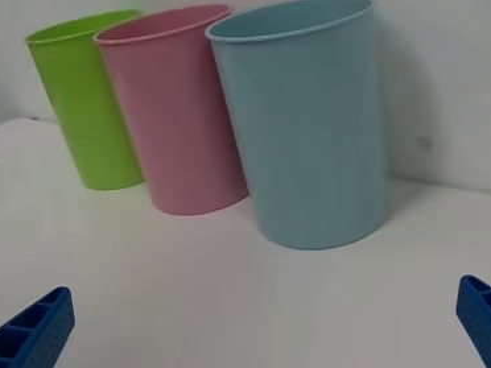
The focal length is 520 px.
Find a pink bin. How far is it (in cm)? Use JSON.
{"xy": [168, 86], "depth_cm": 55.8}
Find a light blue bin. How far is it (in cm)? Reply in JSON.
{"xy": [304, 100], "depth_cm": 45.2}
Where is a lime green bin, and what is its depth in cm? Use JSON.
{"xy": [73, 74], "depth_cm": 66.0}
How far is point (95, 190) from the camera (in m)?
0.743
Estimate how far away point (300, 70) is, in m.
0.439
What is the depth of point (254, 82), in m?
0.456
